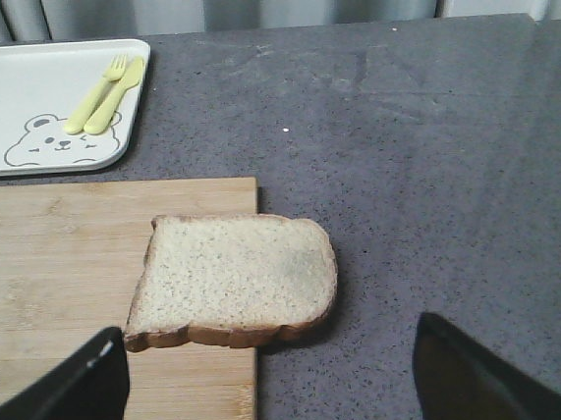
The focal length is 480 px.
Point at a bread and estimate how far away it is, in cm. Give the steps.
Pixel: (239, 280)
Edge pixels: (138, 283), (336, 279)
Size in the image = √((336 - 138)² + (283 - 279)²) = 198 px
Actual size ≈ 13.5 cm
Distance from the camera = focal length · actual size / size in the image = 480 · 13.5 / 198 = 32.7 cm
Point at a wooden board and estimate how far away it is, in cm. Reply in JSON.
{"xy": [48, 255], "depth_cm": 37.7}
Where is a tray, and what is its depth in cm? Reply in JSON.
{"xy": [16, 92], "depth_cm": 58.0}
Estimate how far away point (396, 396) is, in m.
0.30
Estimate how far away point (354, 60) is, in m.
0.61
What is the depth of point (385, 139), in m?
0.49
